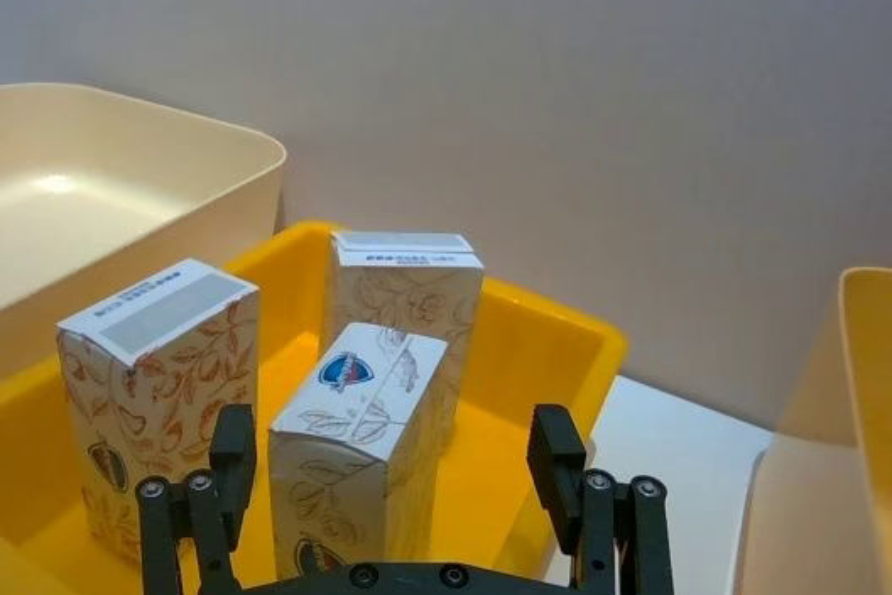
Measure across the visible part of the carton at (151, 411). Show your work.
Actual span ~ 6.6 cm
Edge pixels: (73, 425), (256, 394)
Span in pixels = sqrt((256 - 73)**2 + (425 - 394)**2) = 186 px
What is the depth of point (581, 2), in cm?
33.6
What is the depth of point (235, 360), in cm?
24.0
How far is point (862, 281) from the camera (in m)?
0.282
